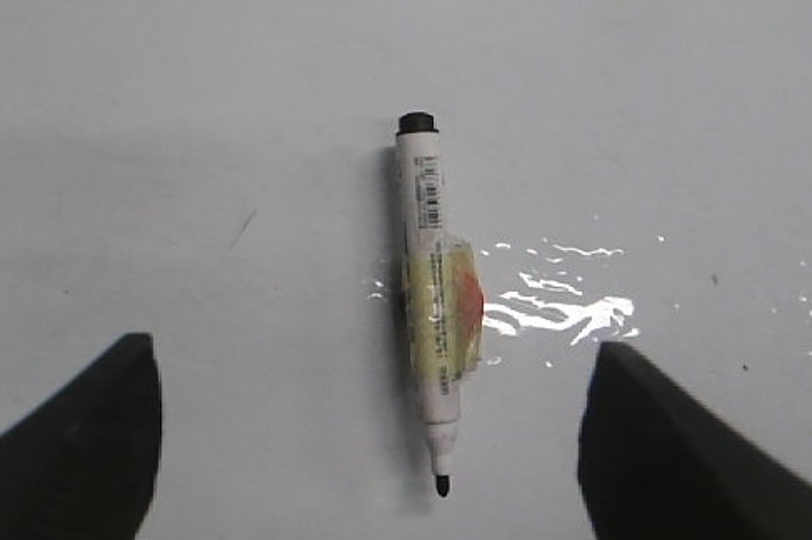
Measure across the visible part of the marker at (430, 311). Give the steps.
Physical size ≈ 13.2 cm
Edge pixels: (414, 114), (446, 496)
Apparent size = sqrt((446 - 414)^2 + (496 - 114)^2) = 383 px
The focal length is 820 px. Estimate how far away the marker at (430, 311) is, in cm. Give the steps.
Distance = focal length * physical size / apparent size = 820 * 13.2 / 383 = 28.3 cm
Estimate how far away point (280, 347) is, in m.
0.303
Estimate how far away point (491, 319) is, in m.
0.308
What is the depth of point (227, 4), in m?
0.314
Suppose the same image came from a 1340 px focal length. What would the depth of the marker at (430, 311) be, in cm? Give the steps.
Distance = focal length * physical size / apparent size = 1340 * 13.2 / 383 = 46.2 cm
